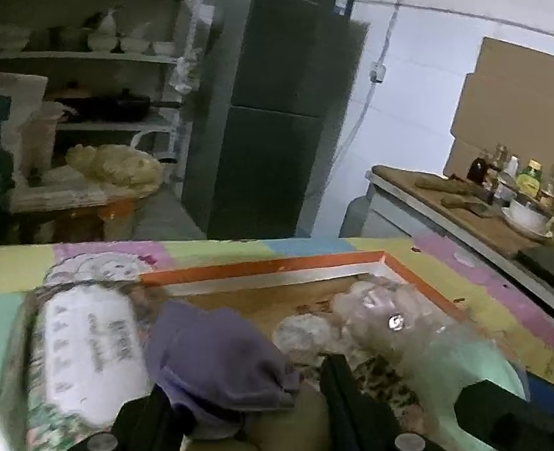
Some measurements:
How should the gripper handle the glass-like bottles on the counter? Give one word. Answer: Gently
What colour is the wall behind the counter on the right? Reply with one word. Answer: White
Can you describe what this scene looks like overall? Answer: It looks like a kitchen, with an open box of assorted items on a colourful surface in front. Behind it are a tall dark fridge and shelves holding dishes and cookware. On the right is a counter with bottles and other kitchen items.
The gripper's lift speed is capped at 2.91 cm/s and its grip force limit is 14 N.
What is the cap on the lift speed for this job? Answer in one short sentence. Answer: The lift speed is capped at 2.91 cm/s.
dist the point at 219,361 to the point at 82,354? Answer: Around 0.138 meters.
What's the depth of the point at 219,361 in this frame? Answer: About 0.094 meters.
Is the point at 82,354 nearer to the camera than the dark fridge at 276,107, or the other way round? Answer: Pretty sure it's the point at 82,354.
